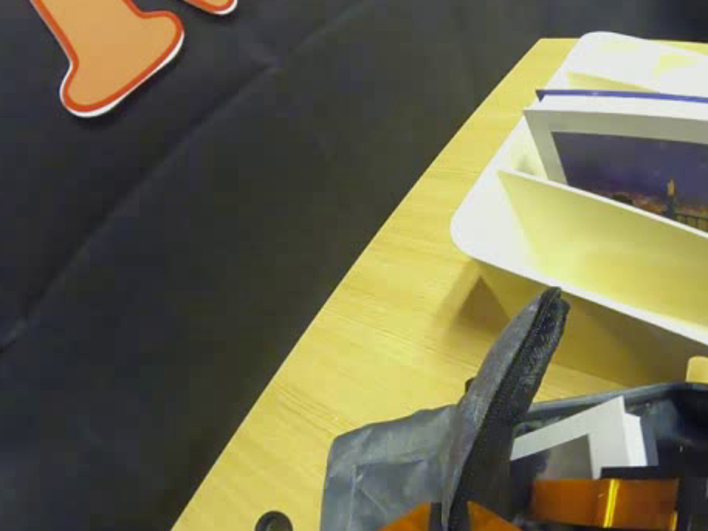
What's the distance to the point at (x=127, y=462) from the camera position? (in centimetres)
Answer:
47 centimetres
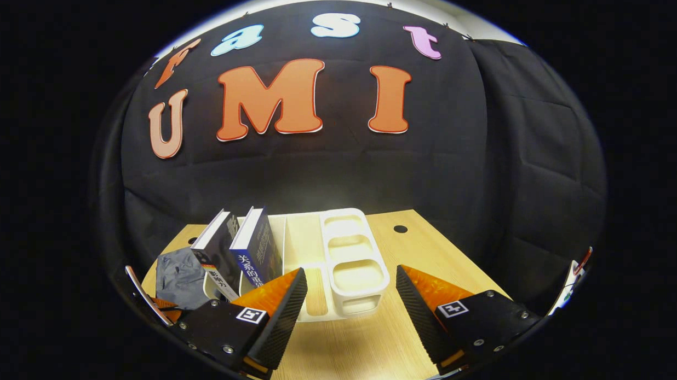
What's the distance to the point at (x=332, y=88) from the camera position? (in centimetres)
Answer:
45 centimetres
